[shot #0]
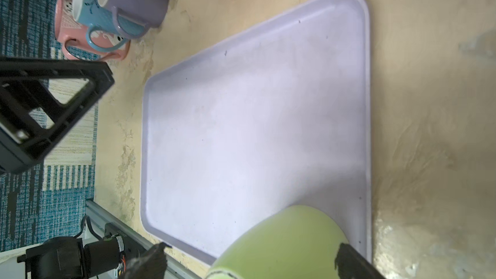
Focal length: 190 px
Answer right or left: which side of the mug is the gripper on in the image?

right

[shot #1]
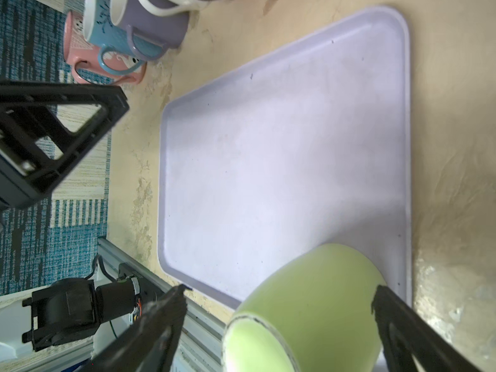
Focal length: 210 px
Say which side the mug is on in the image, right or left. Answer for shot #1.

left

